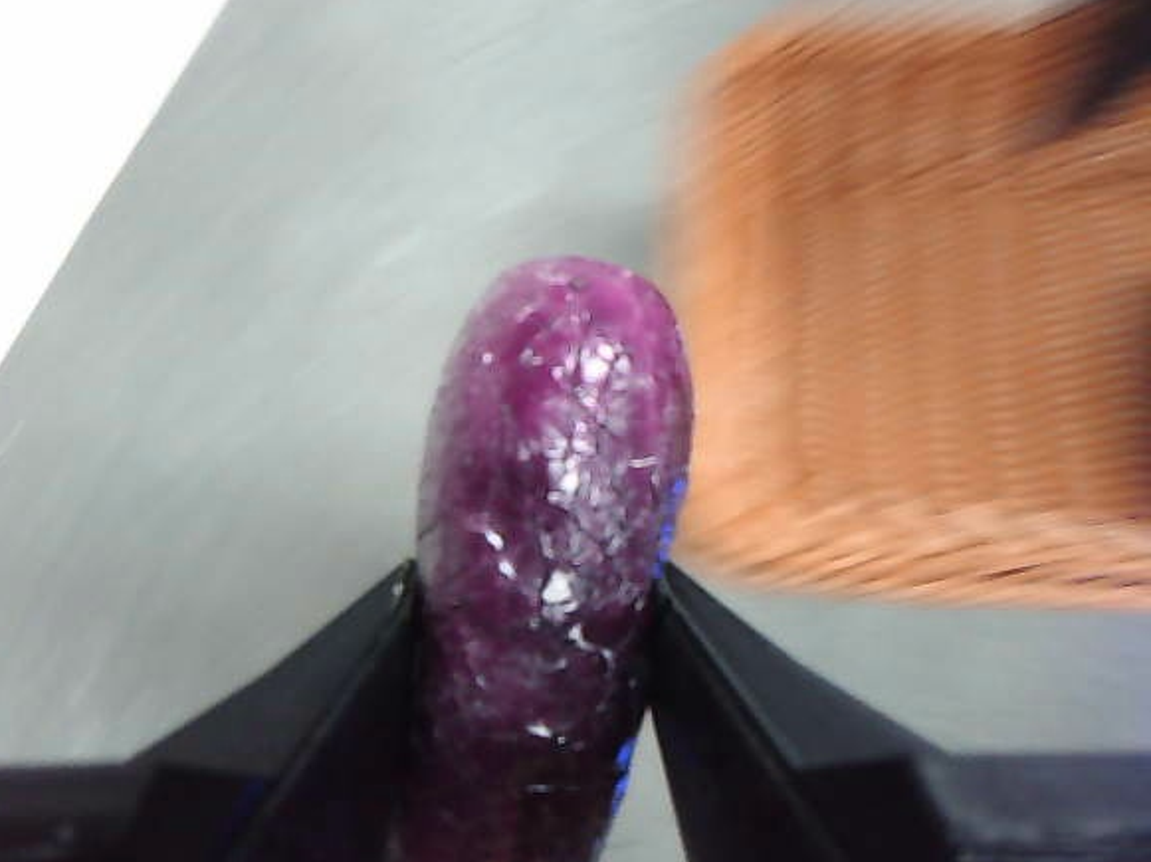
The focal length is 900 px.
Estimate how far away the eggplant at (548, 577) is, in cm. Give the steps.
Physical size ≈ 2.9 cm
Endpoints: (416, 558), (650, 592)
Size in pixels = √((650 - 416)² + (592 - 558)²) = 236 px
Distance = focal length · physical size / size in pixels = 900 · 2.9 / 236 = 11.1 cm
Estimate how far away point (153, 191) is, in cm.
67.9
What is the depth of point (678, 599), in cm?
11.3
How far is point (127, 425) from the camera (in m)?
0.591
